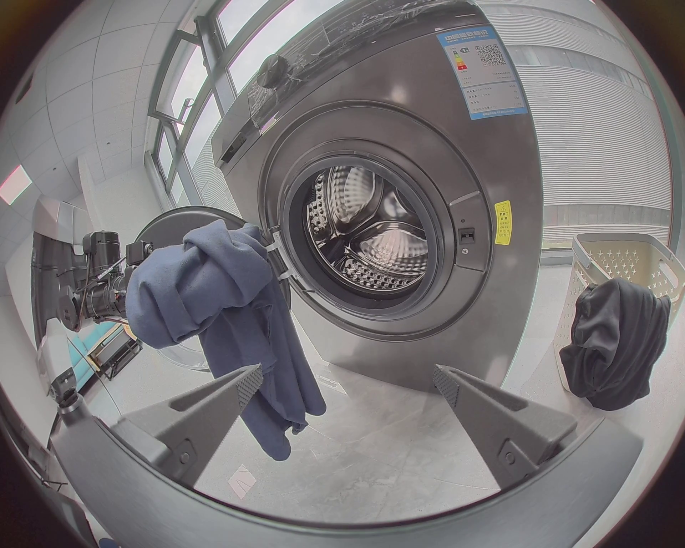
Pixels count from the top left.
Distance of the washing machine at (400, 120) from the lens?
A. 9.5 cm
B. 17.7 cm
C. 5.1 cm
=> B. 17.7 cm
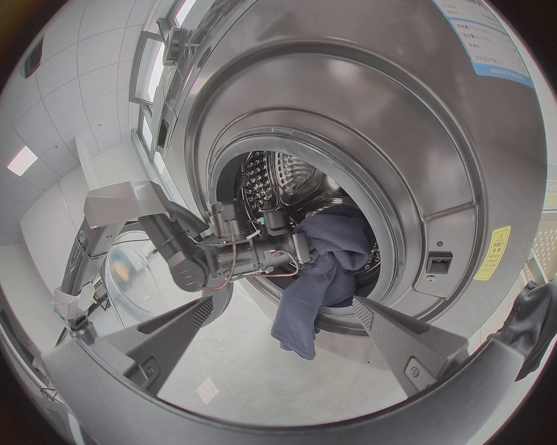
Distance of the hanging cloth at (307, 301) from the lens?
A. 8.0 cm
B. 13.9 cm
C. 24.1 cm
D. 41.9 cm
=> C. 24.1 cm
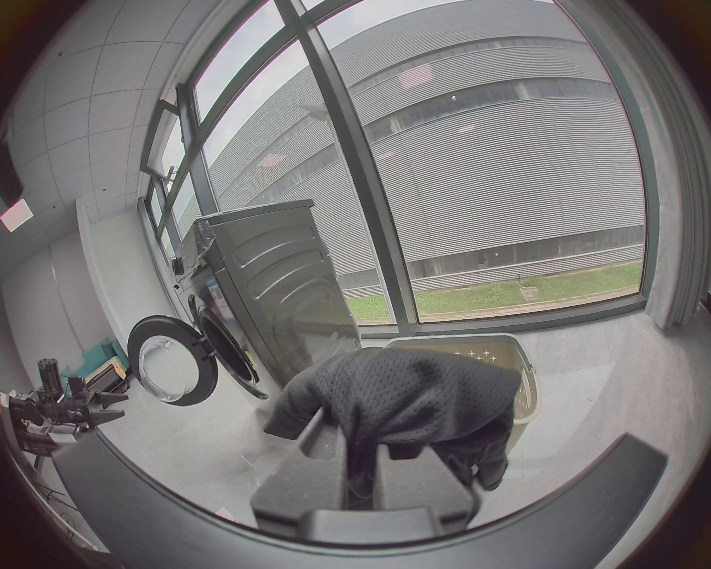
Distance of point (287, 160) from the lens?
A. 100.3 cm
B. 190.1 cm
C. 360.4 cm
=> A. 100.3 cm
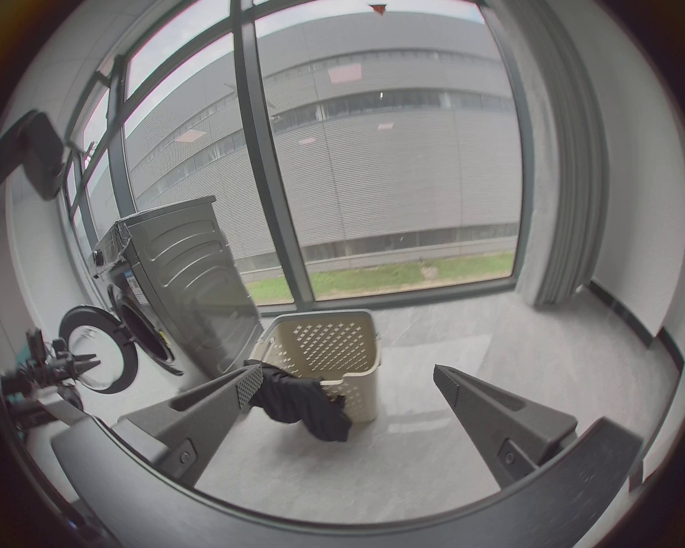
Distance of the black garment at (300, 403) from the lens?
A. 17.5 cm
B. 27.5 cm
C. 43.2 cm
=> C. 43.2 cm
